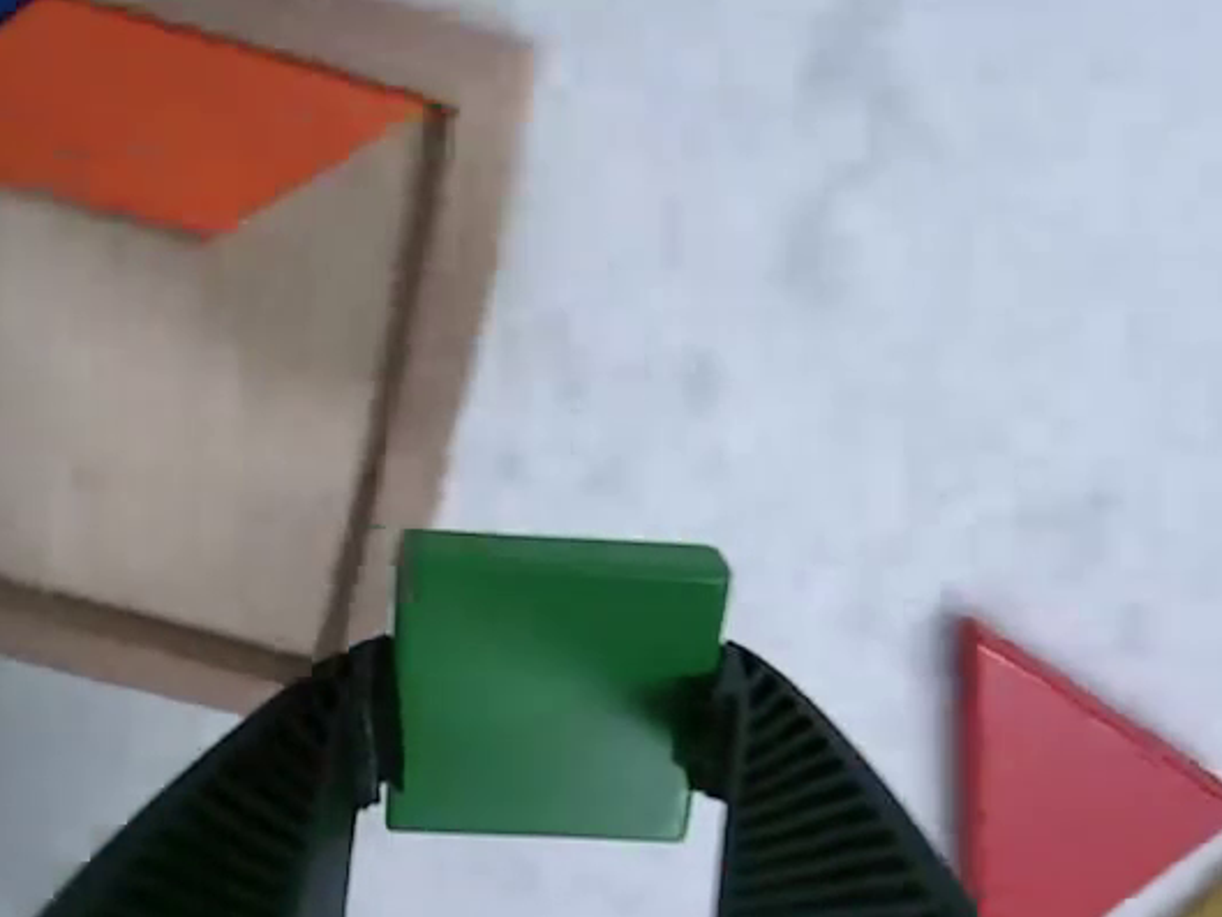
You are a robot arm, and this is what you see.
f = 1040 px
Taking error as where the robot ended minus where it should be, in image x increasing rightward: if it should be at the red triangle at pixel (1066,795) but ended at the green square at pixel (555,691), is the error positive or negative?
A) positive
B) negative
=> B) negative
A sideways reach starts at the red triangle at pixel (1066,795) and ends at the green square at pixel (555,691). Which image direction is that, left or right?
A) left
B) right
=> A) left
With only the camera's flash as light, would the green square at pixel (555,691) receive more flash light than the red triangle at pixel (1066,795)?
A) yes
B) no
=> A) yes
